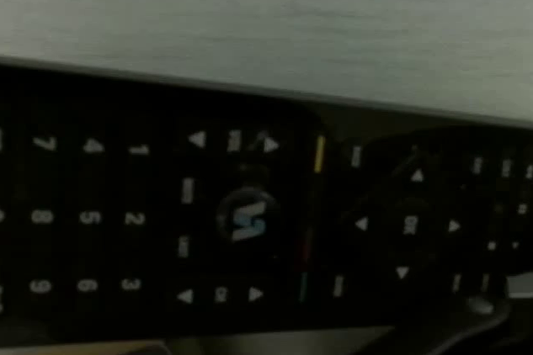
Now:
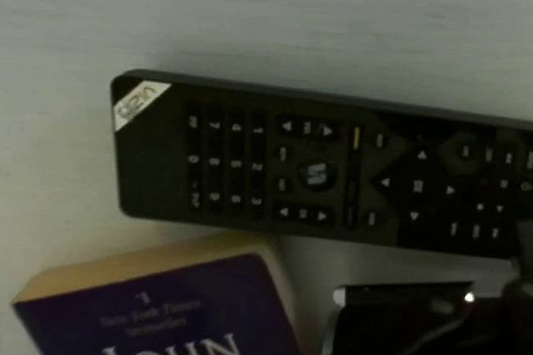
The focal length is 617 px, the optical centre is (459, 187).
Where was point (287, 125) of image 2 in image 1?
[197, 138]
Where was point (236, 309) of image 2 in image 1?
out of view
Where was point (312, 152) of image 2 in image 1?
[242, 184]
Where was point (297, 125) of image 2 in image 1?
[216, 137]
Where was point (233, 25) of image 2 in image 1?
[109, 14]
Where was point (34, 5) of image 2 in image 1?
out of view
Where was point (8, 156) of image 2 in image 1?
out of view
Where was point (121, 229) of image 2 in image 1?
out of view
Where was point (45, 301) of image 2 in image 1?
out of view
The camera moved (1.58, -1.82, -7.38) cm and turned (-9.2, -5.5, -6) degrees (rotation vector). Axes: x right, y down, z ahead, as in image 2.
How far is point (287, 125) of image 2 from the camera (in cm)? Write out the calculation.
In image 1: (197, 138)
Lens distortion: small
With the camera's turn undone = (197, 138) rotated by (9.2, 5.5, 6) degrees = (270, 16)
Parallax in y = 16 - 125 = -109 px
Pixels from centre = 16 - 187 = -171 px
Depth = (focal length * move down - pixels from centre * move ahead) / parallax = (617 * (-1.82) - (-171) * (-7.38)) / (-109) = (-1122.94 - 1261.98) / (-109) = -2384.92 / (-109) = 21.9 cm
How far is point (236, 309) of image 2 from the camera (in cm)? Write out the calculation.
In image 1: out of view, so can't triangulate
Depth by eye ≈ 24.7 cm
